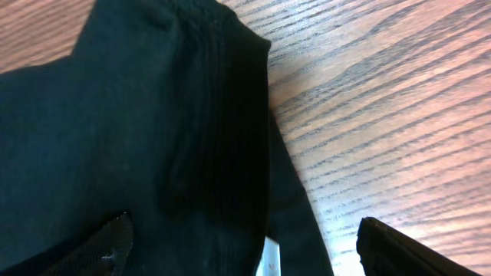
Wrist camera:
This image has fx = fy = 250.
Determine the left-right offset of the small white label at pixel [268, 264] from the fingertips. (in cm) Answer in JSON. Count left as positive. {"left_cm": -1.5}
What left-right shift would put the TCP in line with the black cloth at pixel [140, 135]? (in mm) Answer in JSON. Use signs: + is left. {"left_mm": 60}
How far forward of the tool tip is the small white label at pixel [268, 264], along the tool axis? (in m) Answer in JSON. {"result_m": 0.037}
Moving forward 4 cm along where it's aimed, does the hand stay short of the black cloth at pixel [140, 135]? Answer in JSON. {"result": true}
